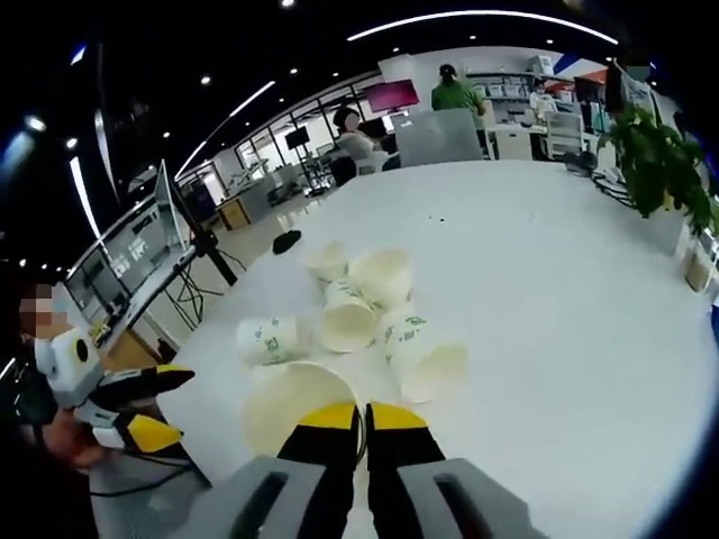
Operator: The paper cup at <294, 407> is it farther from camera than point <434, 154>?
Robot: No
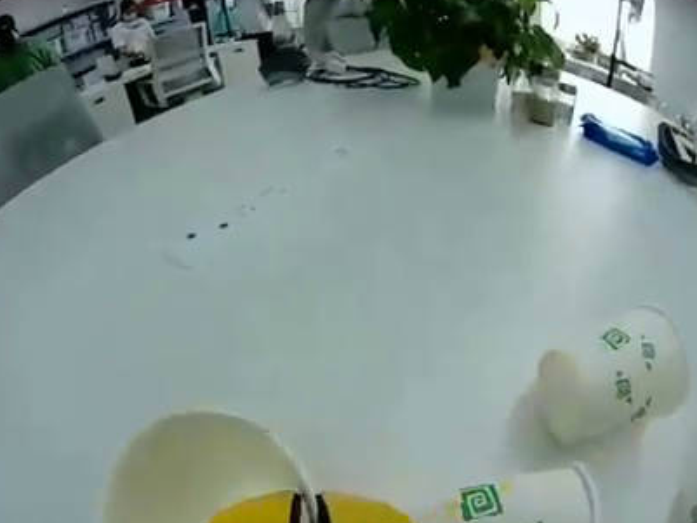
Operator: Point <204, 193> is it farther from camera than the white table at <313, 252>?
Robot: Yes
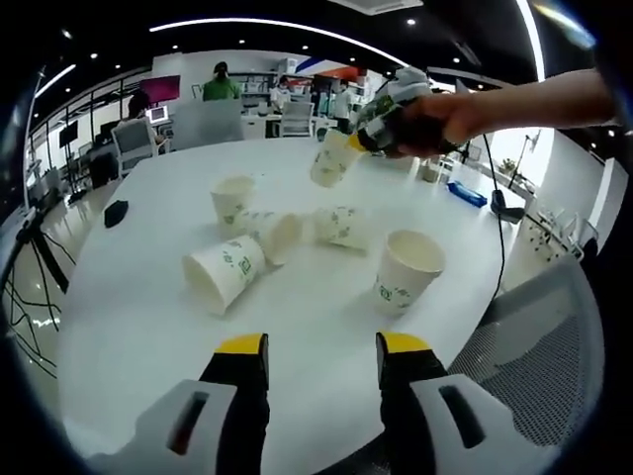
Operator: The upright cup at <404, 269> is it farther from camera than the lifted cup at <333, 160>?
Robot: No
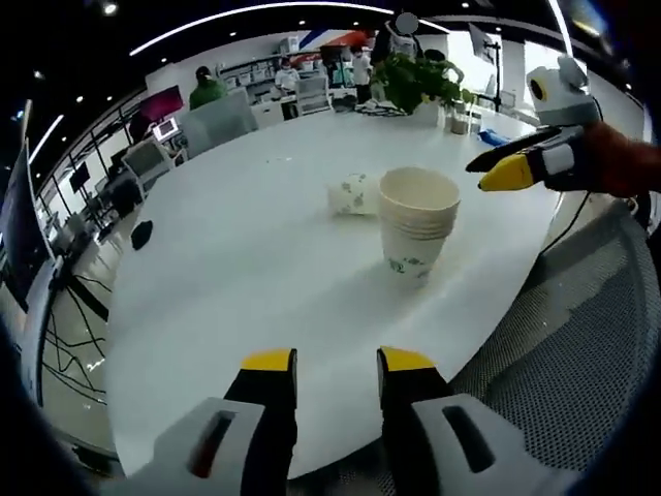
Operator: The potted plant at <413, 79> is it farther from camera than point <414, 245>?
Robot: Yes
